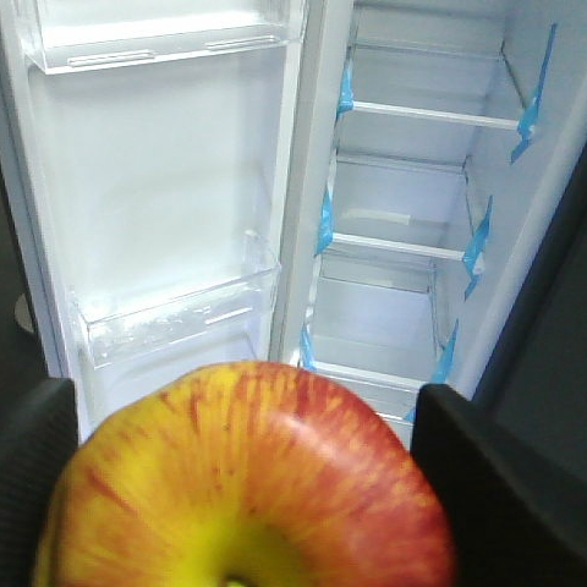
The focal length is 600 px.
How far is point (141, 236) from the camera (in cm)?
74.2
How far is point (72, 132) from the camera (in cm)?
62.6
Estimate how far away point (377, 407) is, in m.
1.180
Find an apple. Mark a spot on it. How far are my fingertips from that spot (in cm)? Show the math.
Where the fingertips would meet: pixel (246, 423), depth ~ 12.0 cm
Apple: pixel (251, 483), depth ~ 8.9 cm
Forward = object depth - fingertip depth = 8.9 - 12.0 = -3.1 cm
Right of the fingertips ~ 0.1 cm
Down from the fingertips ~ 0.1 cm
Total distance = sqrt(forward**2 + right**2 + down**2) = sqrt((-3.1)**2 + 0.1**2 + 0.1**2) = 3.1 cm
